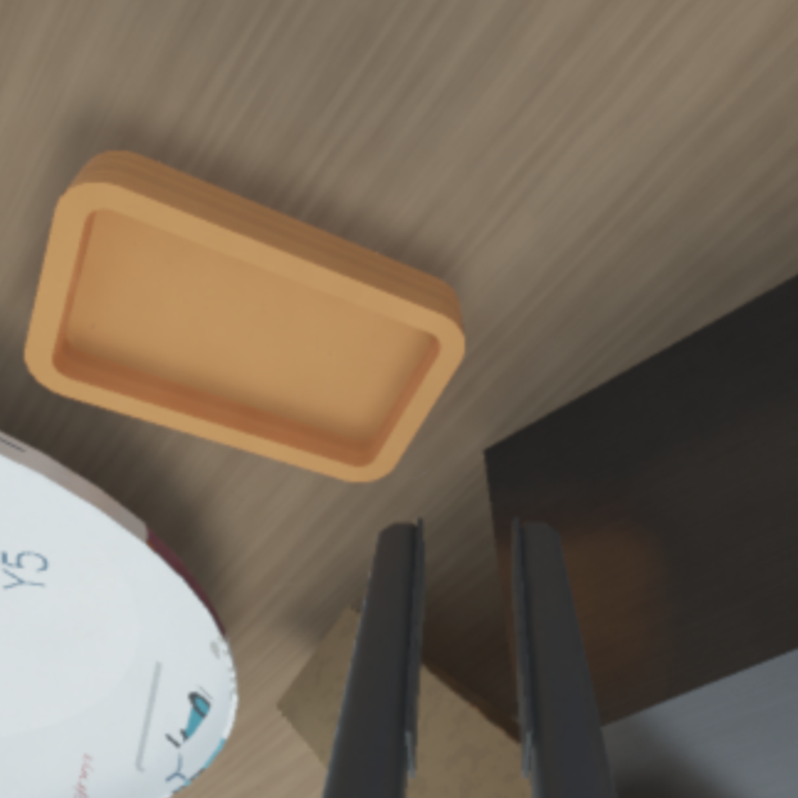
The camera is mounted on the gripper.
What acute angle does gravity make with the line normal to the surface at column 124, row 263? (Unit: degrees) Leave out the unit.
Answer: 0
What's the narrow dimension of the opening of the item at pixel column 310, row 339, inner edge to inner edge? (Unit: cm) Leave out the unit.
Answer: 3.6
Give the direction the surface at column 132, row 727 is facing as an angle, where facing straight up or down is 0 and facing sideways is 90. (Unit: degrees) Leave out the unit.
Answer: 25
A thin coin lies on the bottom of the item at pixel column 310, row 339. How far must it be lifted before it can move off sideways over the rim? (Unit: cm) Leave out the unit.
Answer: 0.8
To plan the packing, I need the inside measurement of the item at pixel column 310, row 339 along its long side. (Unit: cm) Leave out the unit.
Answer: 6.1
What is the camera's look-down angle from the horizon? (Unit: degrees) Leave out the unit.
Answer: 51
